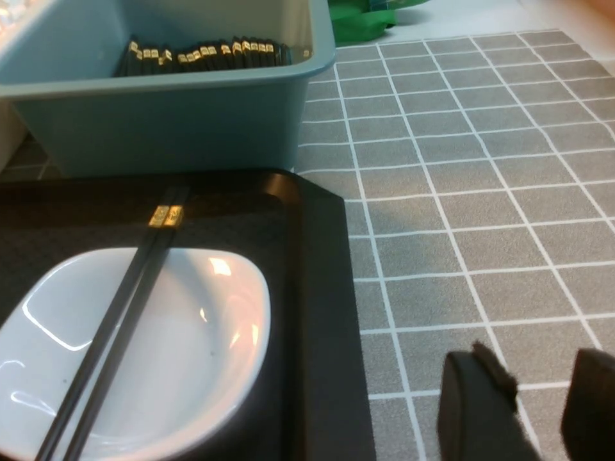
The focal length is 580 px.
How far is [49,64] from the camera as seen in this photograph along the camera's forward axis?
442mm

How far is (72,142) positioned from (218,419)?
0.767ft

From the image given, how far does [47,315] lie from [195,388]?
84mm

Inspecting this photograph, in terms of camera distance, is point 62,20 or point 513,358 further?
point 62,20

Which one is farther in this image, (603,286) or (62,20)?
(62,20)

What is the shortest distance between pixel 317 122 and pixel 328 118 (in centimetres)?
1.2

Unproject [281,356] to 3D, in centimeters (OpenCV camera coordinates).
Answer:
(-1.3, 6.4, 29.3)

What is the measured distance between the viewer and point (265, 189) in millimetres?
406

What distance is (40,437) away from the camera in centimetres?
23.9

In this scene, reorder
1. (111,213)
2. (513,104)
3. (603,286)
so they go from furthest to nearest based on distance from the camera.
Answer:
(513,104) > (111,213) > (603,286)

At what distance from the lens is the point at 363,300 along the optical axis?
0.326m

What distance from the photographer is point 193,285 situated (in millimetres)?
304

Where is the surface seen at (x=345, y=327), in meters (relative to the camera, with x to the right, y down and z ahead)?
(0.019, 0.047, 0.281)

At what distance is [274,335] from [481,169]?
21.1 cm

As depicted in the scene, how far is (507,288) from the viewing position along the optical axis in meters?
0.326

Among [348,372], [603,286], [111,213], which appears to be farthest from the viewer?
[111,213]

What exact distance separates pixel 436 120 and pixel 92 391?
35.1 cm

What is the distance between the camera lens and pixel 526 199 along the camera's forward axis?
39.1 cm

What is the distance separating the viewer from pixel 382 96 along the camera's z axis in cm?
52.7

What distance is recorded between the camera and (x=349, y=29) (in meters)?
0.633

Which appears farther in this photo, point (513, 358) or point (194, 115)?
point (194, 115)

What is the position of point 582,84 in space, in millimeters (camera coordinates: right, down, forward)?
(245, -130, 521)

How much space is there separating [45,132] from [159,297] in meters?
0.150
